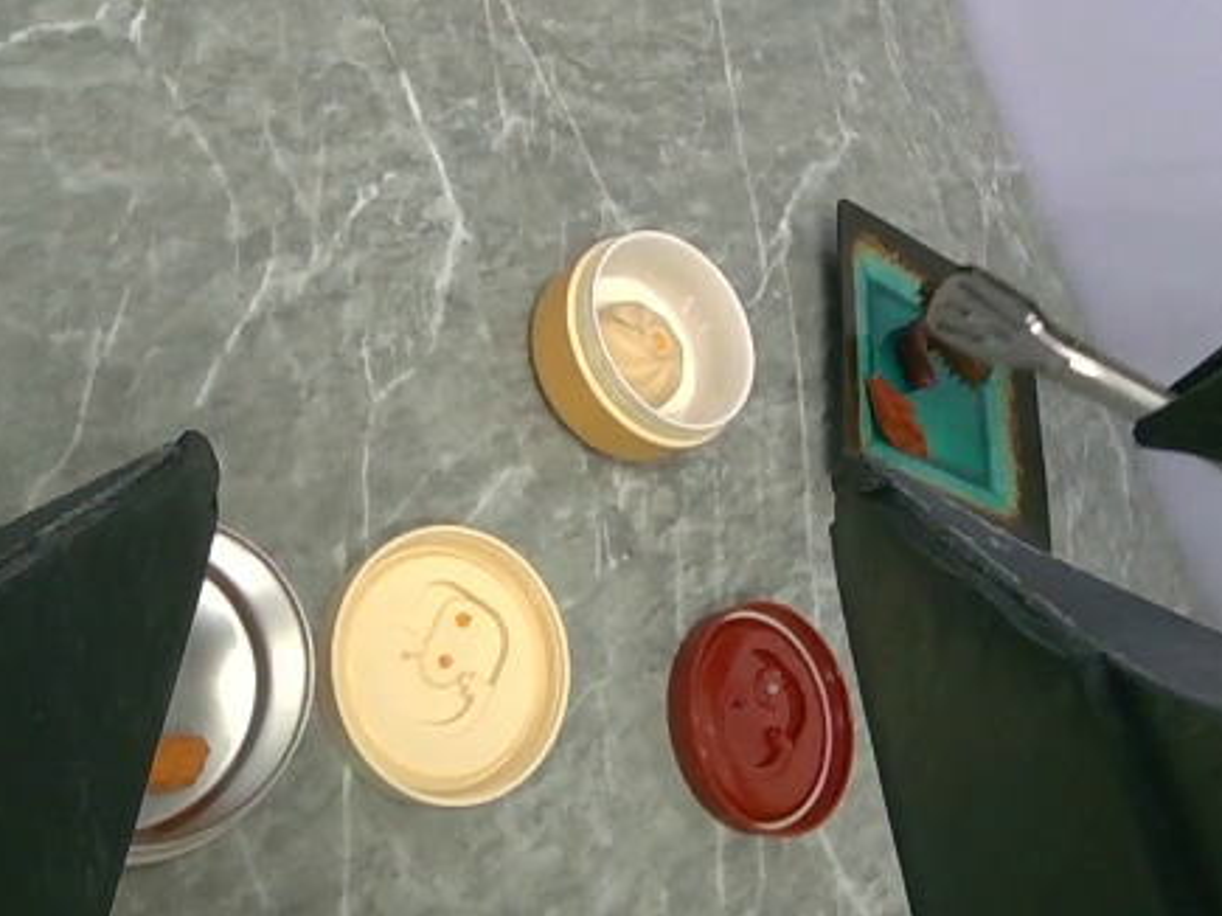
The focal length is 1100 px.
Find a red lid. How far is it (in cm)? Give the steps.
Position in the image: (757, 692)
Edges: (761, 602), (761, 833)
Apparent size = 833 - 602 = 231 px
Real size ~ 11.5 cm
Distance = focal length * real size / apparent size = 1100 * 11.5 / 231 = 54.8 cm
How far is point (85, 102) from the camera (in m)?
0.480
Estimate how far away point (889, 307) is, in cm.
76.2
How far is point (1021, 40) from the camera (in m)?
1.036
